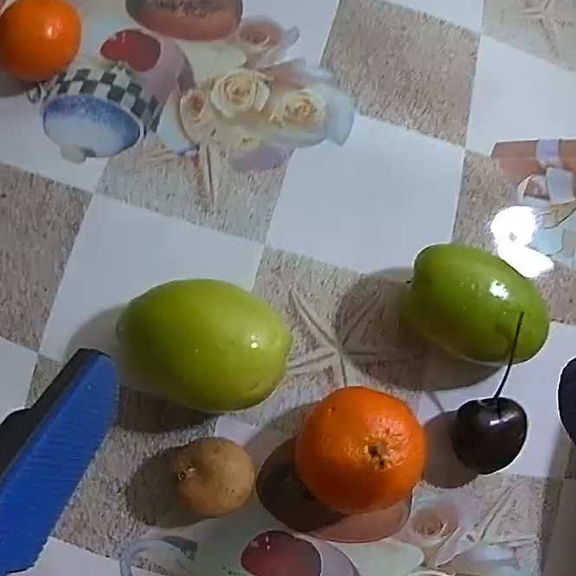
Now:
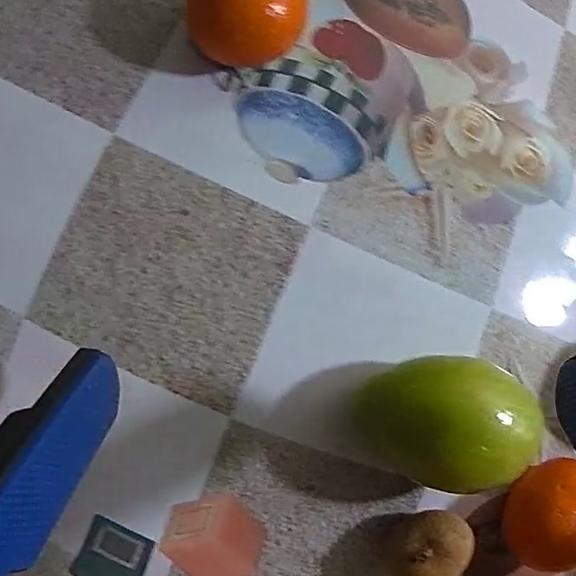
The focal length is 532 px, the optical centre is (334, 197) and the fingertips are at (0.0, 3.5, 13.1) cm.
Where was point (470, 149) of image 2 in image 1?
[236, 109]
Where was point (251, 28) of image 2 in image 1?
[29, 49]
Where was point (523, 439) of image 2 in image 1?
[262, 353]
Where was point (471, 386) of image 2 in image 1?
[199, 303]
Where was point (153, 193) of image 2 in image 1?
out of view
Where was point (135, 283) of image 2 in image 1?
out of view
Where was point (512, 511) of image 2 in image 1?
[300, 445]
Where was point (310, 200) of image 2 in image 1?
[94, 172]
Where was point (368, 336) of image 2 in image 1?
[143, 277]
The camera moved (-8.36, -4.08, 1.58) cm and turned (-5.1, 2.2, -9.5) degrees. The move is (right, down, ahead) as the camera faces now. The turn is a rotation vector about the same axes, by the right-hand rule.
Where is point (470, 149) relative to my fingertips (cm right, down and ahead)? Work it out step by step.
Same point in image 1: (236, 109)
Lens distortion: small
Corrected for the turn = (236, 109) rotated by (5.1, -2.2, 9.5) degrees = (233, 42)
Disparity in x = 233 − 470 = -237 px
Pixels from centre = 233 − 334 = -101 px
Depth = (focal length × move right − pixels from centre × move ahead) / disparity = (532 × (-8.36) − (-101) × 1.58) / (-237) = (-4447.52 − (-159.58)) / (-237) = -4287.94 / (-237) = 18.1 cm
Right of the camera = (x − centre x) × depth / focal length = (470 − 334) × 18.1 / 532 = 4.6 cm
Down from the camera = (y − centre y) × depth / focal length = (149 − 197) × 18.1 / 532 = -1.6 cm
From the fingertips = (right, down, depth) − fingertips = (4.6, -1.6, 18.1) − (0.0, 3.5, 13.1) = (4.6, -5.1, 5.0) cm
Is that point where the fingertips would close? no
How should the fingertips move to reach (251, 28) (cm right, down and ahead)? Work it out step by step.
Same point in image 1: (29, 49)
Lens distortion: too large to triangulate
Depth ≈ 14.0 cm
Right of the camera ≈ -2.3 cm
Down from the camera ≈ -4.7 cm
From the fingertips = (right, down, depth) − fingertips = (-2.3, -4.7, 14.0) − (0.0, 3.5, 13.1) = (-2.3, -8.2, 0.9) cm
Is that point where the fingertips would close? no
